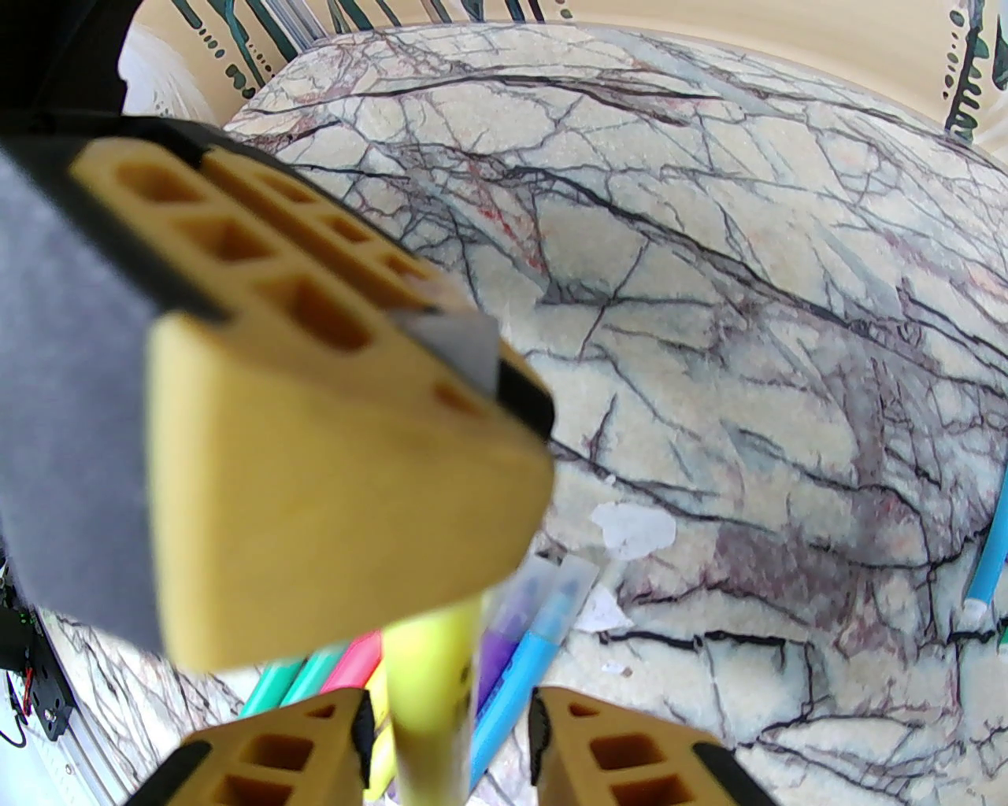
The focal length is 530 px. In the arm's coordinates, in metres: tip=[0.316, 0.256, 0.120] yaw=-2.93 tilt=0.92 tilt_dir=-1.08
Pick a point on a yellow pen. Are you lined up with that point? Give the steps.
Yellow pen: at (433, 677)
Where the gripper would land if lowered vertically: (466, 670)
Error right in the picture: about 0.000 m
Error up in the picture: about 0.001 m
Picture right, in the arm's axes = (cos(yaw), sin(yaw)) = (cos(-2.93), sin(-2.93)) = (-0.978, -0.210)
Picture up, in the arm's axes = (-sin(yaw), cos(yaw)) = (0.210, -0.978)
Move = error right * picture right + error up * picture up = 0.000 * (-0.978, -0.210) + 0.001 * (0.210, -0.978) = (0.000, -0.001) m
Goal = tip + move = (0.316, 0.256) + (0.000, -0.001) = (0.316, 0.255) m
Distance to move = sqrt(0.000^2 + (-0.001)^2) = 0.001 m
Lined up (within 0.02 m)? 0.001 < 0.02, so yes
